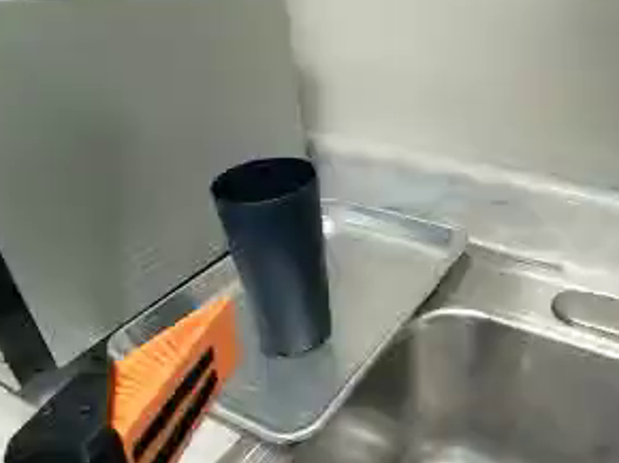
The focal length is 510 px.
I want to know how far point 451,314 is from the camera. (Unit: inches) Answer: Looks like 20.1 inches.
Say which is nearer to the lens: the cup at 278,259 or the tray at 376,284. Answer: The cup sits closer.
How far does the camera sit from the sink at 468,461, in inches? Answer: Somewhere near 21.9 inches.
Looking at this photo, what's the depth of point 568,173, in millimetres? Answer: Estimated at 523 millimetres.
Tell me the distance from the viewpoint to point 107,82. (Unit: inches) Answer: I'd say 17.9 inches.
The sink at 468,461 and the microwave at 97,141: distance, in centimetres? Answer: About 48.6 centimetres.
